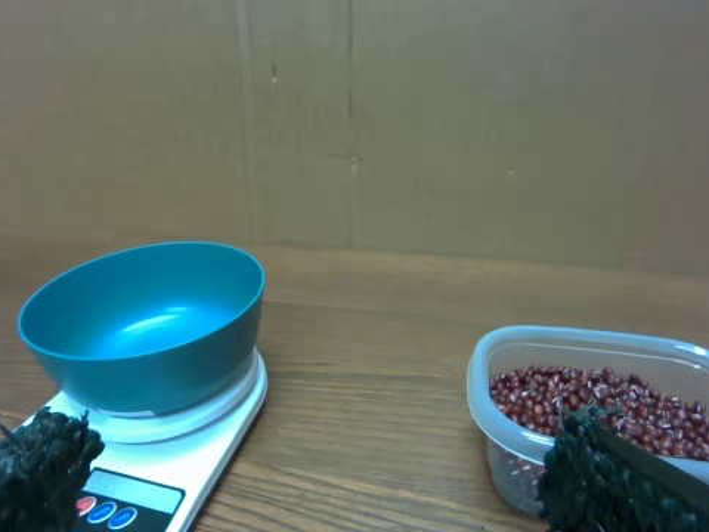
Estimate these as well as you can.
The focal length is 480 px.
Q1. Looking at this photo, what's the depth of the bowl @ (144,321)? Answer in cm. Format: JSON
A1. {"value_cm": 39.9}

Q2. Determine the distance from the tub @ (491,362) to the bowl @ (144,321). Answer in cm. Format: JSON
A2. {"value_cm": 28.1}

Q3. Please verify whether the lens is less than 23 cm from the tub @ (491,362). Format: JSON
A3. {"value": false}

